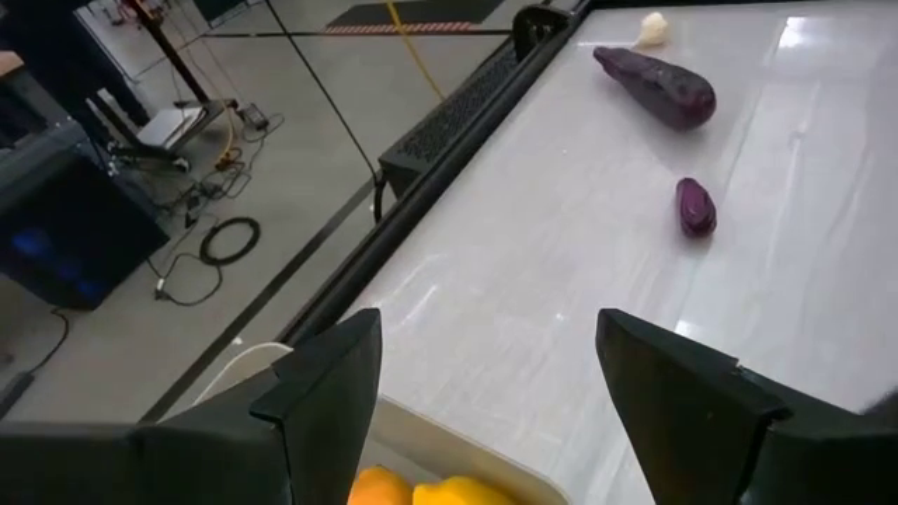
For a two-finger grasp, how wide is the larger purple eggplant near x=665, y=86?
4.1 cm

